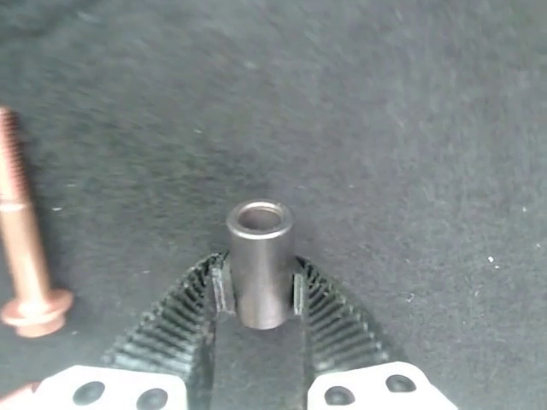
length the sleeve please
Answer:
Probably 4.0 cm.
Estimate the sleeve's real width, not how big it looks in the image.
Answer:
I'd say 1.9 cm.
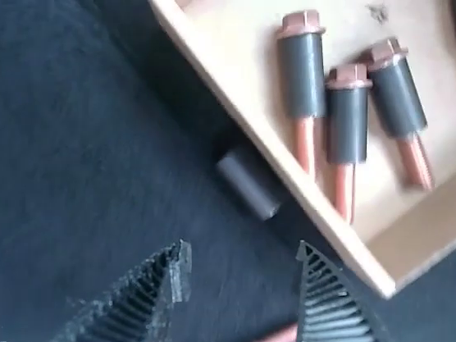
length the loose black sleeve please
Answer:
Probably 3.9 cm.
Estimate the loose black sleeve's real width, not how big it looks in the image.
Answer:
I'd say 1.9 cm.
